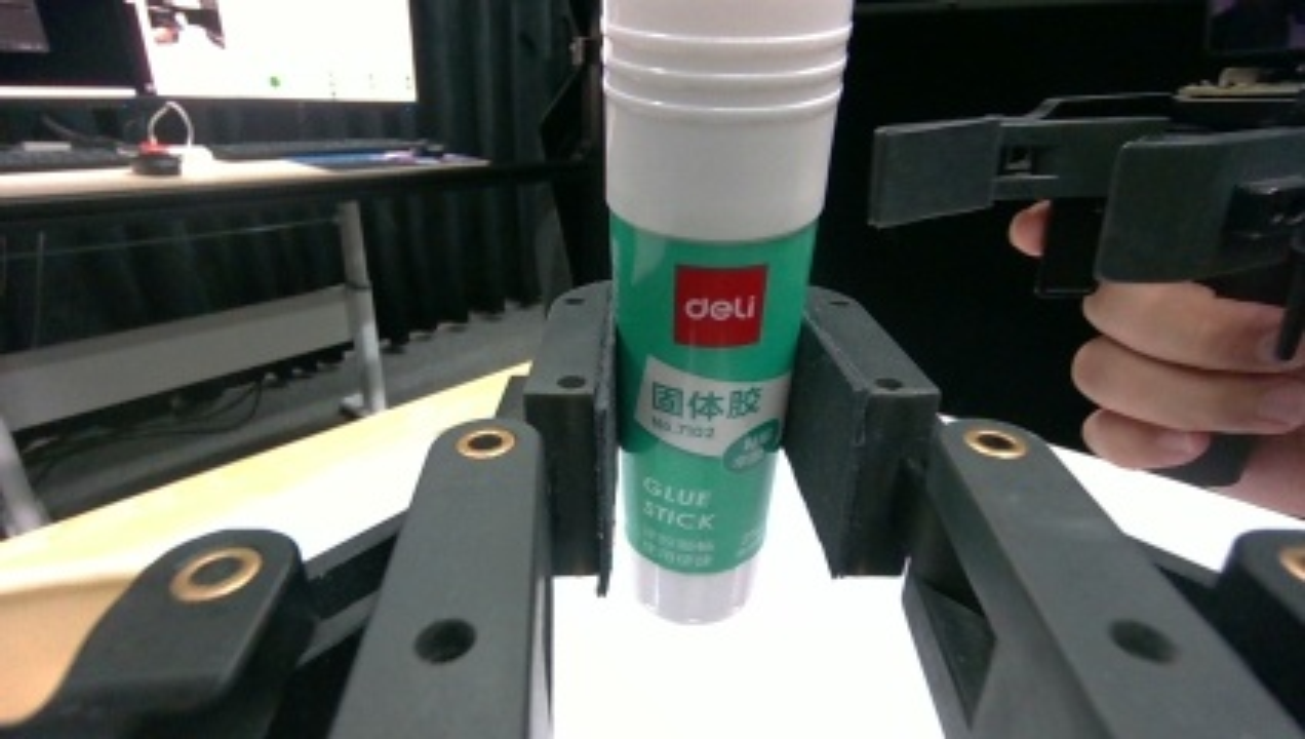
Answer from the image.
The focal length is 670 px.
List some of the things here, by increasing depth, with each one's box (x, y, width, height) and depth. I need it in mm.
- computer monitor: [126, 0, 290, 102], 1424 mm
- black keyboard: [206, 139, 237, 21], 1464 mm

